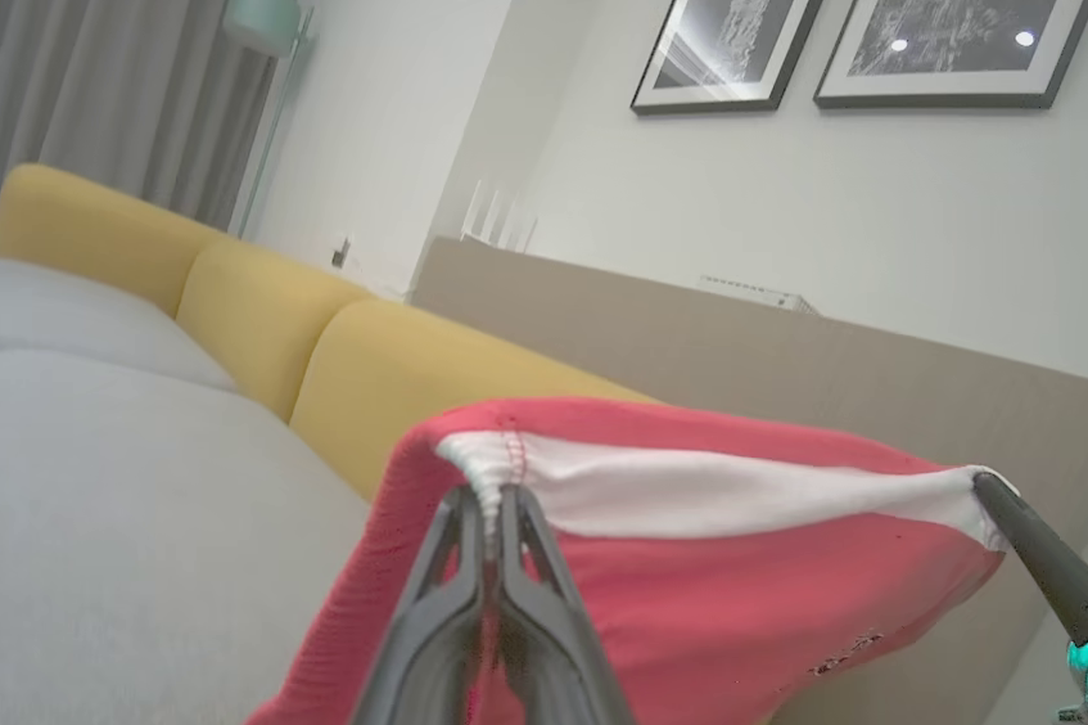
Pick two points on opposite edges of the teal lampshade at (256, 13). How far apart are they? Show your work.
Physical size ≈ 28.3 cm
Opposite edges: (227, 4), (298, 27)
Apparent size = sqrt((298 - 227)^2 + (27 - 4)^2) = 75 px
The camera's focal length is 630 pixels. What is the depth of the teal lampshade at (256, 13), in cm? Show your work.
Depth = focal length * physical size / apparent size = 630 * 28.3 / 75 = 237.7 cm
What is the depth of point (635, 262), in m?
1.538
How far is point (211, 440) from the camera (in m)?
0.990
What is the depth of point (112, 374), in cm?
113.7
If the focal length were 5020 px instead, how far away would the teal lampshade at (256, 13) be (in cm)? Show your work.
Depth = focal length * physical size / apparent size = 5020 * 28.3 / 75 = 1894.2 cm
